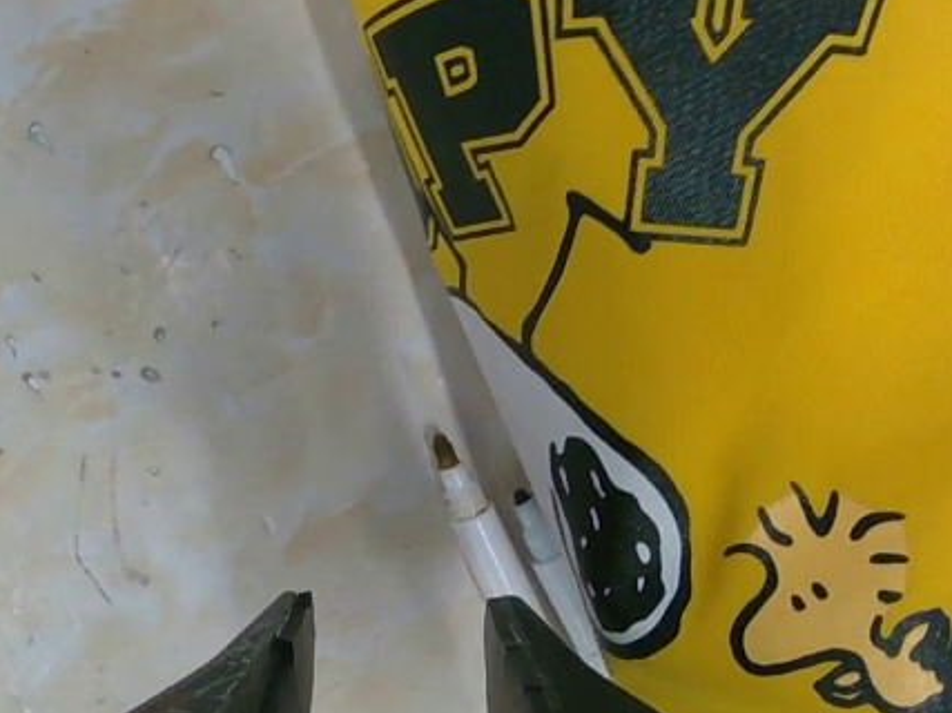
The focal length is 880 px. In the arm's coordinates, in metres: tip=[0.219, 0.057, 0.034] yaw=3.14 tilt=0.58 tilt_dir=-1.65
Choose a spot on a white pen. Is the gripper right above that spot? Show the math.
White pen: pixel (476, 529)
Going straight down, the gripper lands at: (396, 553)
Offset right in the picture ~ 0.016 m
Offset up in the picture ~ 0.005 m
Picture right, in the arm's axes = (cos(yaw), sin(yaw)) = (cos(3.14), sin(3.14)) = (-1.000, 0.002)
Picture up, in the arm's axes = (-sin(yaw), cos(yaw)) = (-0.002, -1.000)
Move = offset right * picture right + offset up * picture up = 0.016 * (-1.000, 0.002) + 0.005 * (-0.002, -1.000) = (-0.016, -0.005) m
New position = tip + move = (0.219, 0.057) + (-0.016, -0.005) = (0.203, 0.052) m
Length of the move = sqrt((-0.016)**2 + (-0.005)**2) = 0.017 m
Lined up (within 0.02 m)? 0.017 < 0.02, so yes
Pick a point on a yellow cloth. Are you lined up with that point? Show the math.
Yellow cloth: pixel (826, 281)
Going straight down, the gripper lands at: (396, 553)
Offset right in the picture ~ 0.050 m
Offset up in the picture ~ 0.056 m
Picture right, in the arm's axes = (cos(yaw), sin(yaw)) = (cos(3.14), sin(3.14)) = (-1.000, 0.002)
Picture up, in the arm's axes = (-sin(yaw), cos(yaw)) = (-0.002, -1.000)
Move = offset right * picture right + offset up * picture up = 0.050 * (-1.000, 0.002) + 0.056 * (-0.002, -1.000) = (-0.050, -0.056) m
New position = tip + move = (0.219, 0.057) + (-0.050, -0.056) = (0.169, 0.001) m
Length of the move = sqrt((-0.050)**2 + (-0.056)**2) = 0.075 m
Lined up (within 0.02 m)? 0.075 >= 0.02, so no
